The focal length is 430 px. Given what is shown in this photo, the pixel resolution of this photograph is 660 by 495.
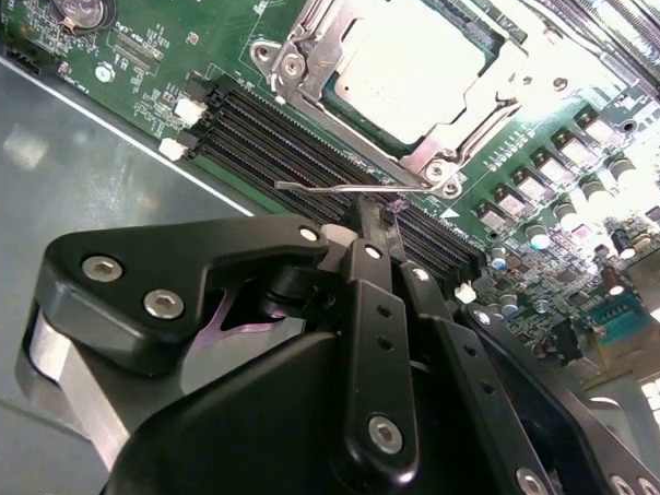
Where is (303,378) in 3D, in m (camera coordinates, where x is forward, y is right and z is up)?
(0.075, -0.005, -0.023)

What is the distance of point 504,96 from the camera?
0.509 ft

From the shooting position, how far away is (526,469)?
2.65 inches

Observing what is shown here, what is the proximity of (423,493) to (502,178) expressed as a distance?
5.67 inches

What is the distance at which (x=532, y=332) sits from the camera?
0.232 metres

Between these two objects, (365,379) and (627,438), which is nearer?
(365,379)

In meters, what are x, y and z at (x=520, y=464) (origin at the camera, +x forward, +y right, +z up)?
(0.068, 0.030, -0.035)

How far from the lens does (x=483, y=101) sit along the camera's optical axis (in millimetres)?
155

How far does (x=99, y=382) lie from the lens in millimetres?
66

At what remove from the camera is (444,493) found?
0.066m

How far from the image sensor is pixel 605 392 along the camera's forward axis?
0.200 metres

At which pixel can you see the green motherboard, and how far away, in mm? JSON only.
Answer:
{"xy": [151, 56], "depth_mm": 173}

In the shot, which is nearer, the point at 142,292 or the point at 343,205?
the point at 142,292

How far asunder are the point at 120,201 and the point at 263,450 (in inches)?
5.49

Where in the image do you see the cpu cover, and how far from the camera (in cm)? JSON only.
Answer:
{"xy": [509, 77], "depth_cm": 14.9}

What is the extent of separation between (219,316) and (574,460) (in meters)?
0.080

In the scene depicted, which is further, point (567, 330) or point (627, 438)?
point (567, 330)

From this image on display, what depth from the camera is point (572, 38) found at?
0.142 m

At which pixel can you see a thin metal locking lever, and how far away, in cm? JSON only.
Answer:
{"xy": [330, 187], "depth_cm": 19.4}

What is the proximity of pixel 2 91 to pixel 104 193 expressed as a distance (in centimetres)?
5.8
